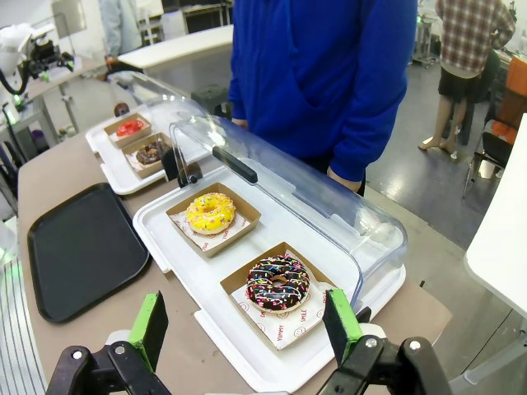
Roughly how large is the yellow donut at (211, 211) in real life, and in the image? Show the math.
Physical size ≈ 9.4 cm
Edges: (186, 213), (234, 213)
Apparent size = 234 - 186 = 48 px
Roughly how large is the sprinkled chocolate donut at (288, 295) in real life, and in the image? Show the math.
Physical size ≈ 9.3 cm
Edges: (247, 290), (308, 278)
Apparent size = √((308 - 247)² + (290 - 278)²) = 62 px
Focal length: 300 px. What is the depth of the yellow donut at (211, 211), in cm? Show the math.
Depth = focal length · physical size / apparent size = 300 · 9.4 / 48 = 58.8 cm
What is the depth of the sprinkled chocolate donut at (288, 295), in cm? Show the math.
Depth = focal length · physical size / apparent size = 300 · 9.3 / 62 = 45.0 cm
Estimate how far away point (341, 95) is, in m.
0.509
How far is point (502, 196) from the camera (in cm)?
59.5
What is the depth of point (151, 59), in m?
1.618
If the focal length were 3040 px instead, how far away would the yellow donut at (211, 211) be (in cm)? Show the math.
Depth = focal length · physical size / apparent size = 3040 · 9.4 / 48 = 595.3 cm
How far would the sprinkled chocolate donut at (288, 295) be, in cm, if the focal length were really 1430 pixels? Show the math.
Depth = focal length · physical size / apparent size = 1430 · 9.3 / 62 = 214.5 cm
